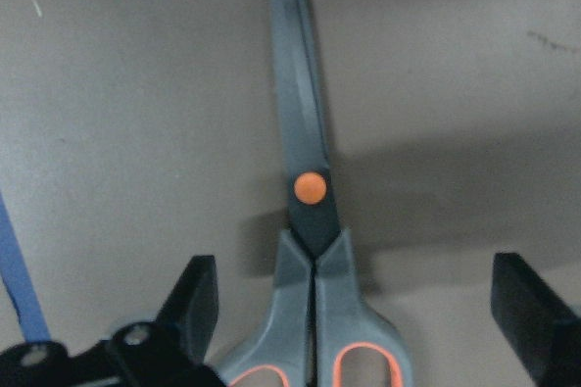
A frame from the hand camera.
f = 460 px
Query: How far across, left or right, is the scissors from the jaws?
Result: 0.5 in to the left
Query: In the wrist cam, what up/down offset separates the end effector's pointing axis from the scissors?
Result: 0.4 in down
